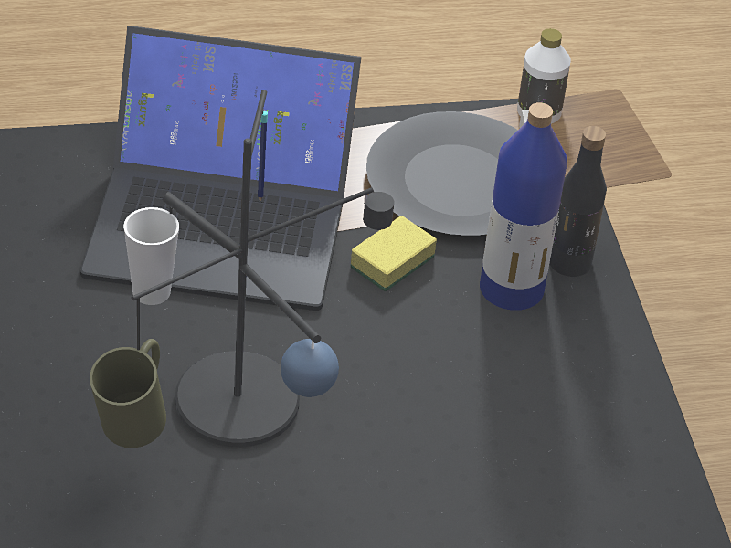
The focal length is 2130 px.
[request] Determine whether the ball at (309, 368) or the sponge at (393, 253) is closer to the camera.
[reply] The ball is nearer the lens.
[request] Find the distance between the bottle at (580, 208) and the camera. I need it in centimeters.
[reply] About 282 centimetres.
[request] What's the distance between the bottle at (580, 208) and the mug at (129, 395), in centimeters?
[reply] Best guess: 67 centimetres.
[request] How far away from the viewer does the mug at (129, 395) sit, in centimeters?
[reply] Roughly 253 centimetres.
